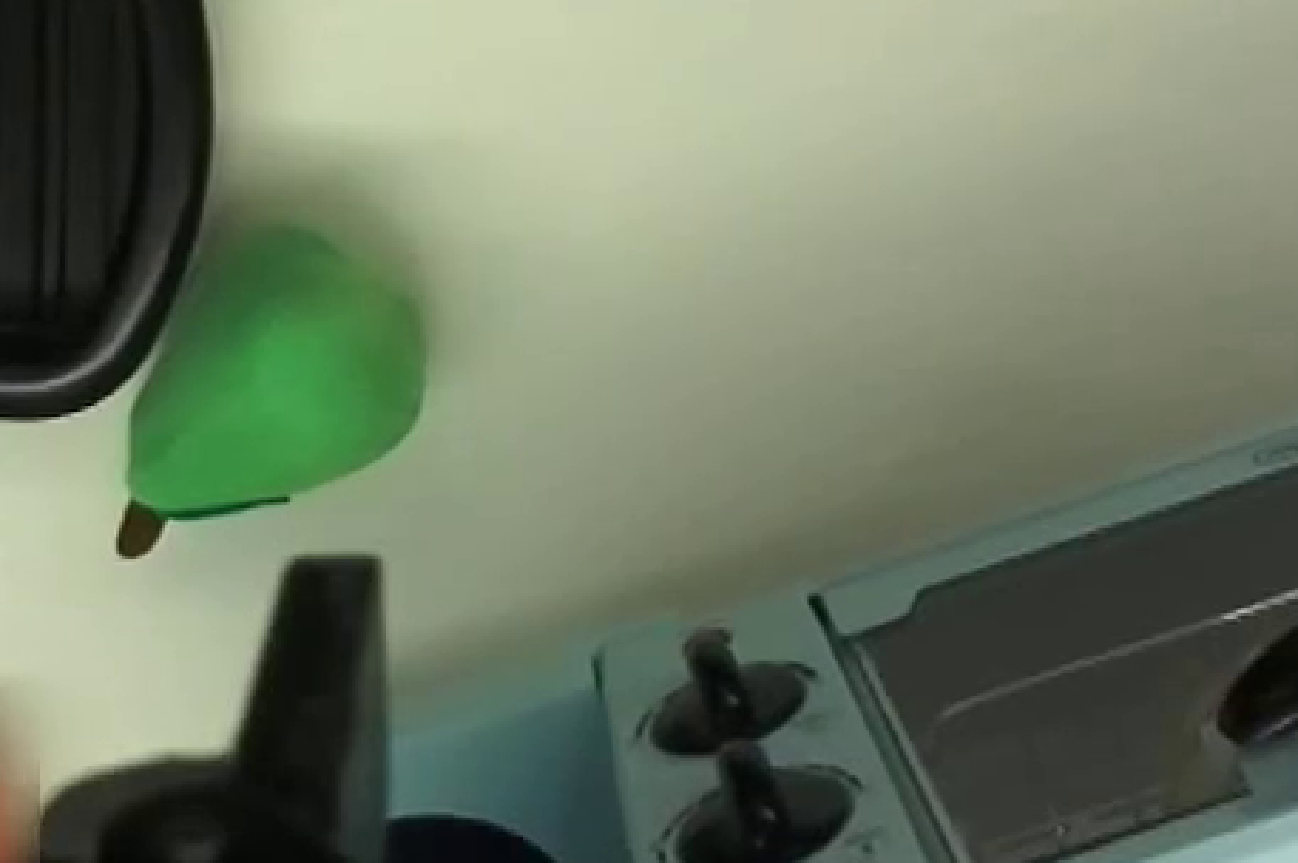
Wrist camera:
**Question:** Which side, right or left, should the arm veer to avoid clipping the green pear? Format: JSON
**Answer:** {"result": "right"}

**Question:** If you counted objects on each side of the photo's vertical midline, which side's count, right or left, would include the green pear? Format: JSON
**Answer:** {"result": "left"}

